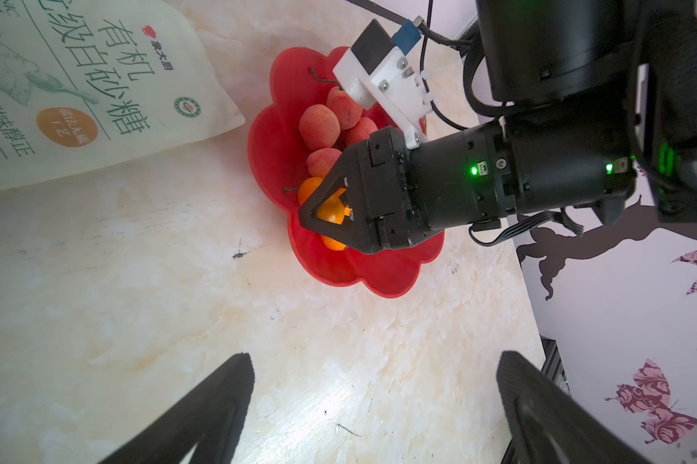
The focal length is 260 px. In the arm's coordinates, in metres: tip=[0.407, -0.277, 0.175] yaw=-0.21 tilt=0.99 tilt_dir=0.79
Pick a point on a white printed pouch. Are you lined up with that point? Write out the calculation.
White printed pouch: pixel (78, 80)
Where the gripper would land if lowered vertically: (243, 338)
Offset right in the image ≈ -0.127 m
Offset up in the image ≈ 0.155 m
Image right, in the arm's axes = (cos(yaw), sin(yaw)) = (cos(-0.21), sin(-0.21)) = (0.978, -0.208)
Image up, in the arm's axes = (-sin(yaw), cos(yaw)) = (0.208, 0.978)
Move = offset right × image right + offset up × image up = -0.127 × (0.978, -0.208) + 0.155 × (0.208, 0.978) = (-0.092, 0.178) m
New position = tip + move = (0.407, -0.277) + (-0.092, 0.178) = (0.315, -0.099) m
Length of the move = √((-0.092)² + 0.178²) = 0.200 m
Lined up (within 0.02 m)? 0.200 ≥ 0.02, so no
